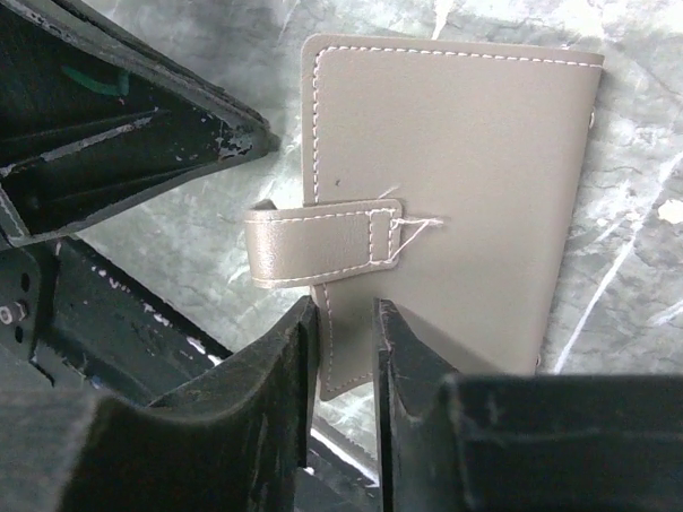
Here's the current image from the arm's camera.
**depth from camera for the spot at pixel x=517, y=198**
131 millimetres

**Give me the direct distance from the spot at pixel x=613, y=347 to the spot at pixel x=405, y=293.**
66 millimetres

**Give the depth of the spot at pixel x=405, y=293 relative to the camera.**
139 millimetres

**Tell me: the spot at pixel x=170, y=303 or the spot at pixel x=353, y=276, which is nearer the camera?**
The spot at pixel x=353, y=276

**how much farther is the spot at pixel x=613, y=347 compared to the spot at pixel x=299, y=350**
29 millimetres

